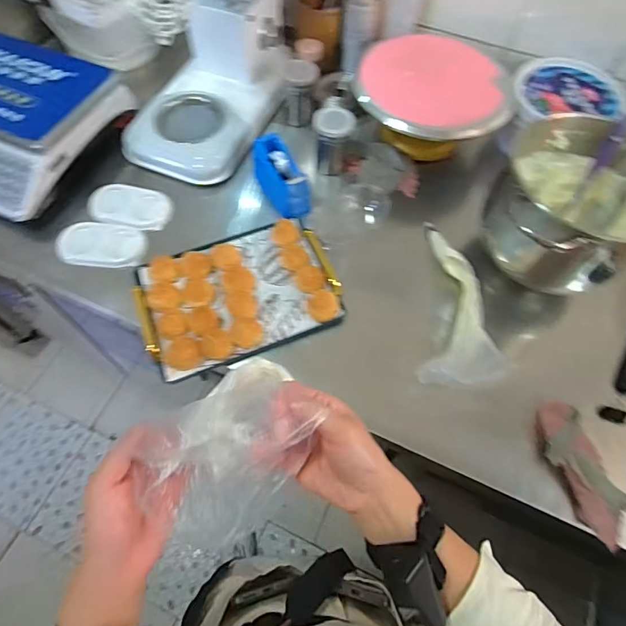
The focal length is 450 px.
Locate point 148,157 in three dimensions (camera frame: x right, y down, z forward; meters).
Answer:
(-0.314, -0.299, 0.835)

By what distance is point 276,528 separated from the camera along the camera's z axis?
1250 millimetres

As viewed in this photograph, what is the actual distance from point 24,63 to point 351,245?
27.36 inches

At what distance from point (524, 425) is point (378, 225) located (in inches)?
15.87

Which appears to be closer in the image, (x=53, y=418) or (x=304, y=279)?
(x=304, y=279)

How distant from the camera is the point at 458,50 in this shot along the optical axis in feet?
2.87

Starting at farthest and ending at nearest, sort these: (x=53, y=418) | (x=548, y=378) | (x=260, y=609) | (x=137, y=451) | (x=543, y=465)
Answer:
(x=53, y=418) > (x=548, y=378) > (x=543, y=465) > (x=260, y=609) > (x=137, y=451)

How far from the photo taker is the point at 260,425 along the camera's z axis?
1.082 ft

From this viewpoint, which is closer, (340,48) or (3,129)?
(3,129)

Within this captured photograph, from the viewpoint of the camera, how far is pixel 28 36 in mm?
948

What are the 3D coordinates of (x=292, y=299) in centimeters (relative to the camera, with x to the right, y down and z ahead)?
(-3.3, -2.4, 71.7)

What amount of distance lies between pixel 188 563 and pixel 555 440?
40.13 inches

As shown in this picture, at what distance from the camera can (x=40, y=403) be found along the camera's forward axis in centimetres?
137.3

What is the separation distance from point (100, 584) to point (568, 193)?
782 millimetres

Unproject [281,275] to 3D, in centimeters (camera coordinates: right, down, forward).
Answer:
(-5.3, -6.4, 73.9)

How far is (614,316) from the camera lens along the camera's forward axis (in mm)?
737

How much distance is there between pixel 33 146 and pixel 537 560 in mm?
1492

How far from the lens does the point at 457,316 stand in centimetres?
68.2

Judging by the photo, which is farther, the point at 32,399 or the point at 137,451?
the point at 32,399

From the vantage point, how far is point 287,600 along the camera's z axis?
0.47 metres

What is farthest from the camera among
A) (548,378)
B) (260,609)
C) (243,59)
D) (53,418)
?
(53,418)

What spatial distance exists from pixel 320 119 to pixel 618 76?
0.58 m

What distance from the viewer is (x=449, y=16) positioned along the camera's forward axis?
869mm
